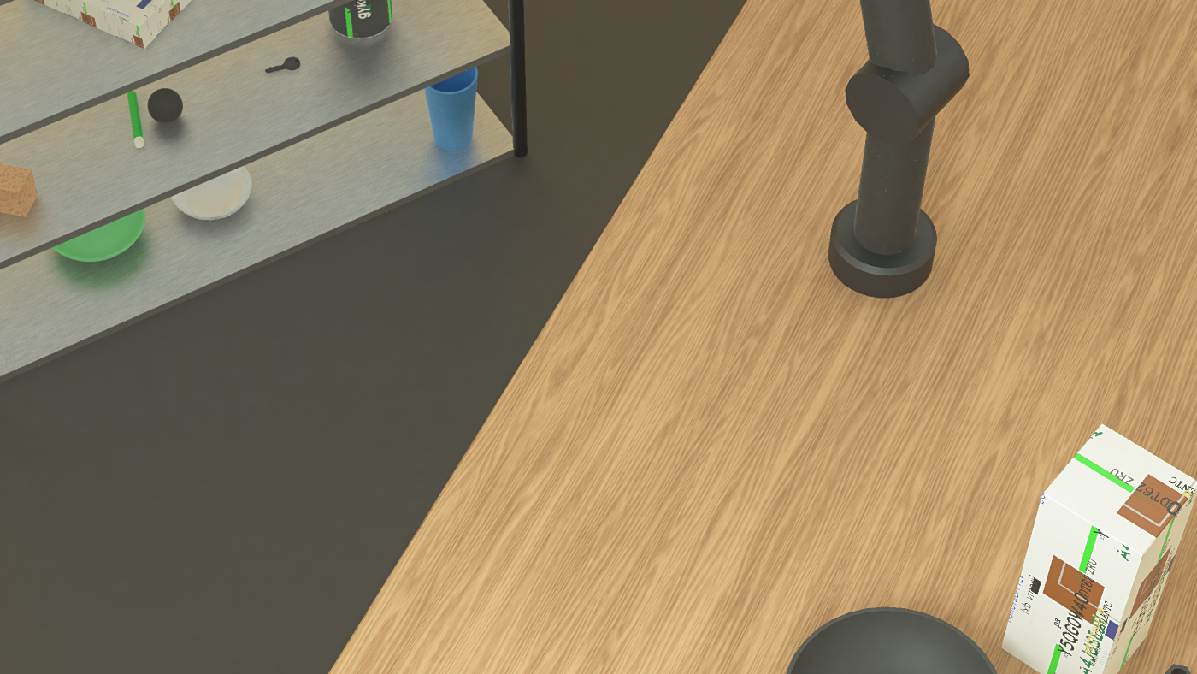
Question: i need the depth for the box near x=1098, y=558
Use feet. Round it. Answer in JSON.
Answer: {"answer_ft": 5}

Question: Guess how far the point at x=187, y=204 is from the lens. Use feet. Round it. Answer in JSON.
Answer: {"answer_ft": 9}

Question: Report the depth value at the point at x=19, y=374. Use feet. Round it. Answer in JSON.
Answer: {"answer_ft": 9}

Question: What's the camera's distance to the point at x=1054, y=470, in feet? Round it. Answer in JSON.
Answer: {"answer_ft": 6}

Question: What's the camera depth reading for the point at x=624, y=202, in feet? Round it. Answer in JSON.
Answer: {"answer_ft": 6}

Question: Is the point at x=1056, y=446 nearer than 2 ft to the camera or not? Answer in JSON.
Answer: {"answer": false}

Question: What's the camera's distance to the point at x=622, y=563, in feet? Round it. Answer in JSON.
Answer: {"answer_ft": 6}

